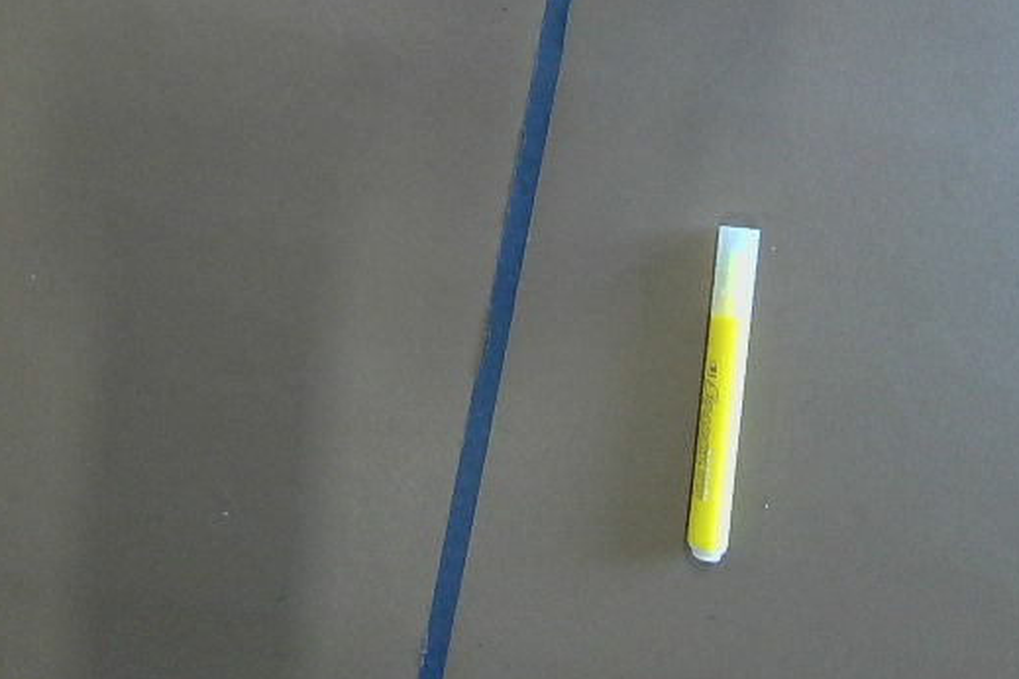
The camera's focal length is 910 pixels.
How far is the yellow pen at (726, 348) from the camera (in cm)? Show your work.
Real span ≈ 13.3 cm
Edges: (705, 560), (739, 228)
Apparent span = √((739 − 705)² + (560 − 228)²) = 334 px
Distance from the camera = focal length × real span ÷ apparent span = 910 × 13.3 ÷ 334 = 36.2 cm
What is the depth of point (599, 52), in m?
0.36
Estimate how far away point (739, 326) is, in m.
0.35
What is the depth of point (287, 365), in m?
0.36
